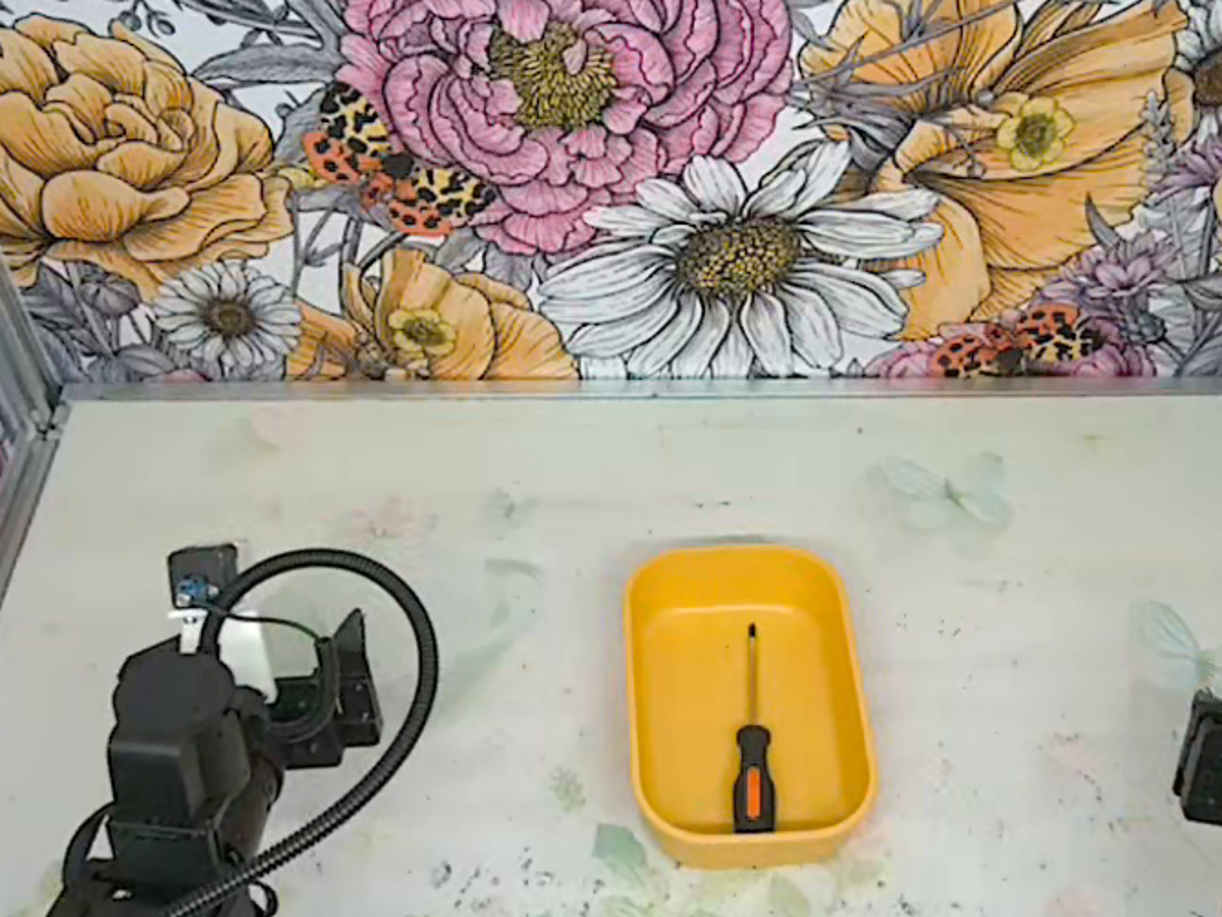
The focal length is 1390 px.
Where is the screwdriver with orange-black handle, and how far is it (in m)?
(755, 810), 0.941 m
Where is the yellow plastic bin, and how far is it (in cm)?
(693, 603), 109.1 cm
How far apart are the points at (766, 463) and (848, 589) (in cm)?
16.0
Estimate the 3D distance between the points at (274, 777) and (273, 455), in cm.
50.0
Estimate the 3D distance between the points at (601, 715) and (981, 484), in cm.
39.2
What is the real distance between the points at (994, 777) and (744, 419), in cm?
39.2
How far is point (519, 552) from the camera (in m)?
1.140
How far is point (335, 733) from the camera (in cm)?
79.1
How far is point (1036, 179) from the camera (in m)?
1.108
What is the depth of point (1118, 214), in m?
1.141
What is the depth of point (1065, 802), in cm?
98.3
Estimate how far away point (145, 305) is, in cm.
121.0
